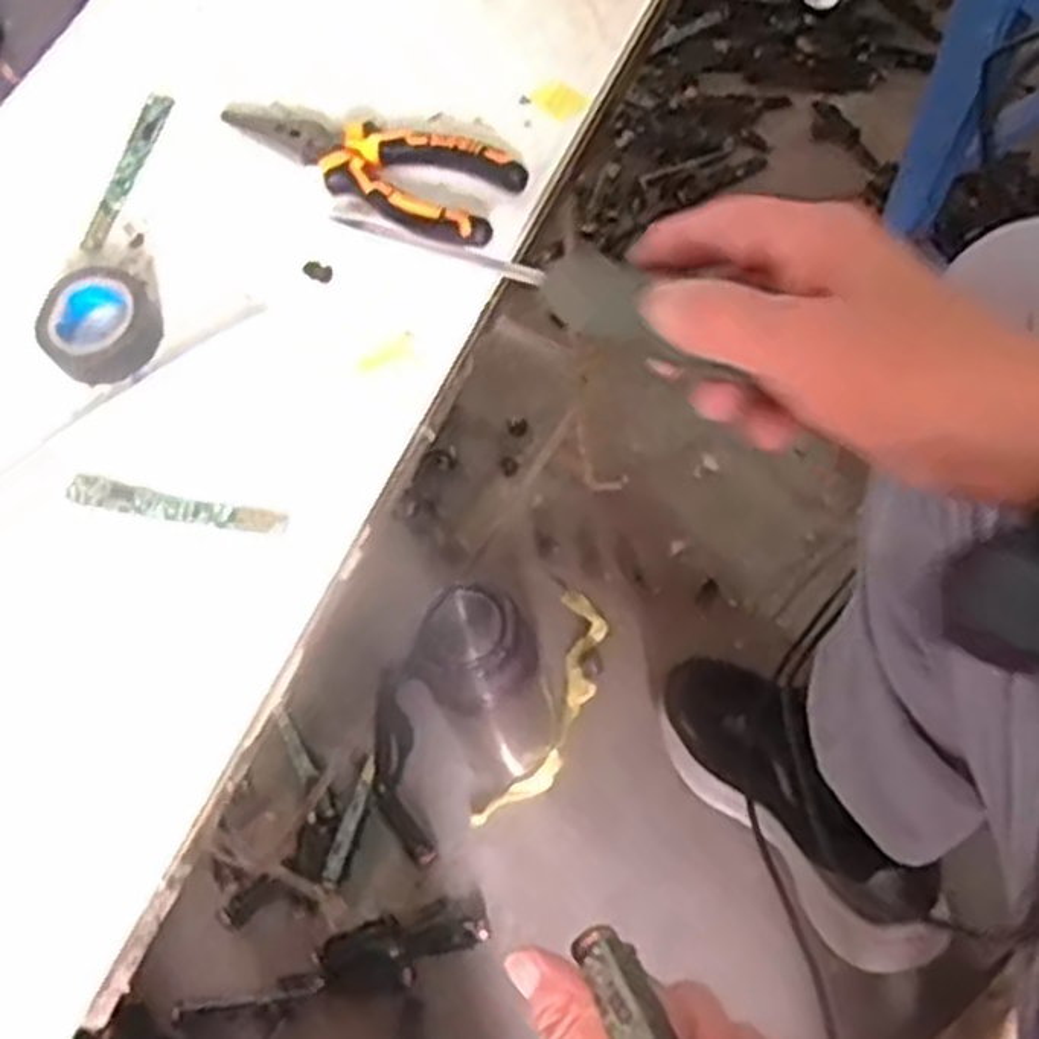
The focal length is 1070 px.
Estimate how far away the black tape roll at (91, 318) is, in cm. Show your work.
Edges: (35, 326), (163, 326)
Physical span across the line of sight ≈ 5.8 cm
Span in the image = 163 − 35 = 128 px
Depth = focal length × physical span ÷ span in the image = 1070 × 5.8 ÷ 128 = 48.5 cm
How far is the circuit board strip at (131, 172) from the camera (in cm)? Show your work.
Edges: (163, 95), (88, 253)
Physical span across the line of sight ≈ 8.7 cm
Span in the image = √((163 − 88)² + (253 − 95)²) = 175 px
Depth = focal length × physical span ÷ span in the image = 1070 × 8.7 ÷ 175 = 53.2 cm
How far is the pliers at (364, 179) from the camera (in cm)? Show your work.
Edges: (222, 121), (527, 182)
Physical span across the line of sight ≈ 14.7 cm
Span in the image = √((527 − 222)² + (182 − 121)²) = 311 px
Depth = focal length × physical span ÷ span in the image = 1070 × 14.7 ÷ 311 = 50.6 cm
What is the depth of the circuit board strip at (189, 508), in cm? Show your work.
Edges: (68, 487), (283, 528)
Physical span across the line of sight ≈ 9.0 cm
Span in the image = √((283 − 68)² + (528 − 487)²) = 219 px
Depth = focal length × physical span ÷ span in the image = 1070 × 9.0 ÷ 219 = 44.0 cm
